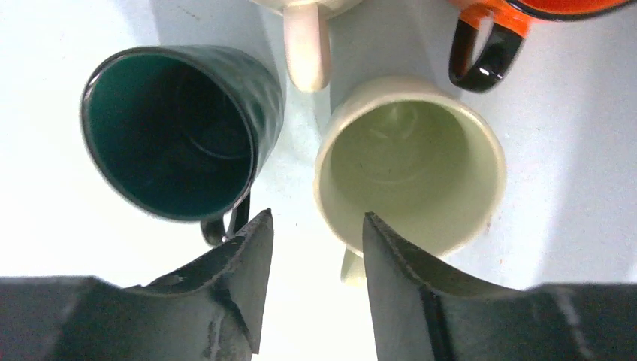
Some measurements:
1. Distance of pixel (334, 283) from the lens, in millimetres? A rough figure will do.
291
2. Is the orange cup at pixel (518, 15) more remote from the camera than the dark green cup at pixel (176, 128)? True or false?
false
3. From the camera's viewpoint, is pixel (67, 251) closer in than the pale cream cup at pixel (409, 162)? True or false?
false
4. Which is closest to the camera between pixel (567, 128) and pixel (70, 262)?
pixel (567, 128)
